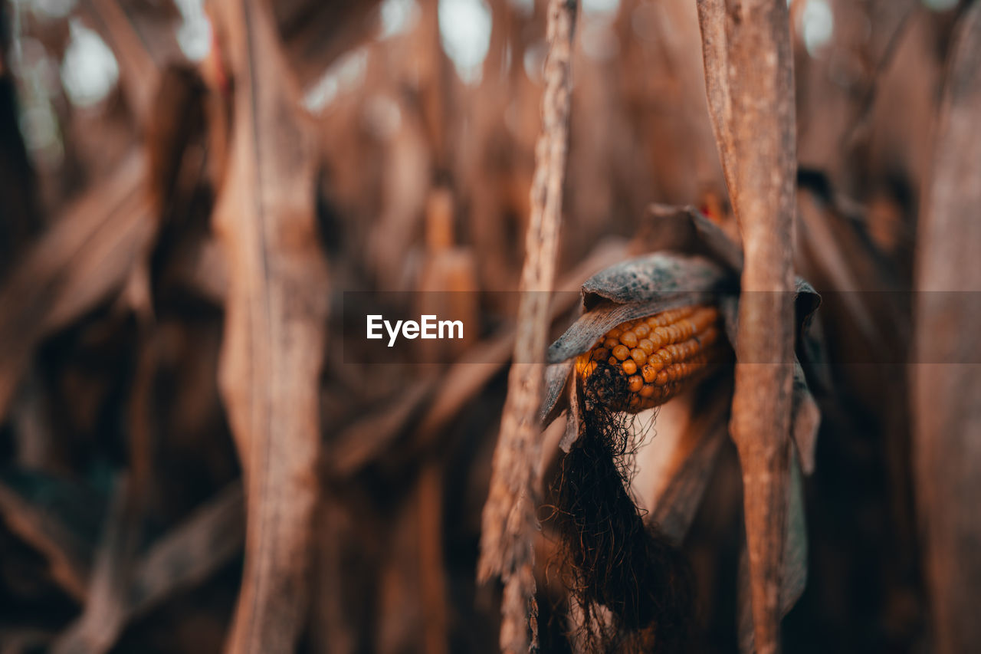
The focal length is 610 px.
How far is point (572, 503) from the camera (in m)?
0.320
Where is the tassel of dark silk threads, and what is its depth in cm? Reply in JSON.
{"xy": [617, 543], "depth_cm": 32.4}
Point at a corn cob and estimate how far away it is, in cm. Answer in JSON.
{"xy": [651, 359], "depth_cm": 31.2}
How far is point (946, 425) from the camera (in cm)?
49.9
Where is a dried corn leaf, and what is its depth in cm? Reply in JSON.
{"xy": [637, 296], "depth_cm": 33.8}
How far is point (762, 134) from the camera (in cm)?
31.1
